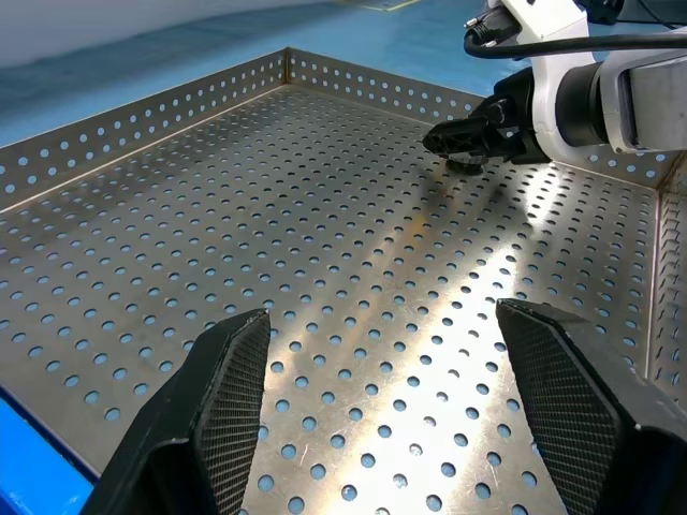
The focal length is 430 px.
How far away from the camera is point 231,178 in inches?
13.20

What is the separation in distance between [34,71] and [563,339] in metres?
0.596

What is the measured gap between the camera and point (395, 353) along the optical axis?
8.62 inches

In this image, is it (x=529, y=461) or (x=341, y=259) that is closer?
(x=529, y=461)

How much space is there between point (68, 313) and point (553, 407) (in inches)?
9.49

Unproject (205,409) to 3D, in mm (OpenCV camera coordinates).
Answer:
(-22, 23, 66)

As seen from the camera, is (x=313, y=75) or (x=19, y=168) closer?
(x=19, y=168)

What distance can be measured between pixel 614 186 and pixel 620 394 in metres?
0.358

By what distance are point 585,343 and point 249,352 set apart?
0.066 meters

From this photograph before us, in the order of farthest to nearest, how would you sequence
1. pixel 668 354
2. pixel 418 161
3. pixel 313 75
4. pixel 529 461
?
pixel 313 75
pixel 418 161
pixel 668 354
pixel 529 461

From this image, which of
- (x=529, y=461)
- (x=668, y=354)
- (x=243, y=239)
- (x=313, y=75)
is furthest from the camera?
(x=313, y=75)

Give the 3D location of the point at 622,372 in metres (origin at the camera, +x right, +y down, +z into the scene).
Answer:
(0.045, 0.018, 0.068)

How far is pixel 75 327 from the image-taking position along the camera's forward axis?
22.2 centimetres

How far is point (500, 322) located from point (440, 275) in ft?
0.510

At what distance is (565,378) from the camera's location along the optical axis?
7.5cm

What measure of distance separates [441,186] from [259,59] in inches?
9.76

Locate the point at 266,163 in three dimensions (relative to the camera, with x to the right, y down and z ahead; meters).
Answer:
(-0.065, -0.081, 0.356)

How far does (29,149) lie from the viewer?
288 mm

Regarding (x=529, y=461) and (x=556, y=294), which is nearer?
(x=529, y=461)

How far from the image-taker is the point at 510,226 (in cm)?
30.7

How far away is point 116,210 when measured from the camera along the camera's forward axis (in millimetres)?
298

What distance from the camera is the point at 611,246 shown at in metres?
0.297

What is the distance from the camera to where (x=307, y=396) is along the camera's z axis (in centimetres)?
19.9
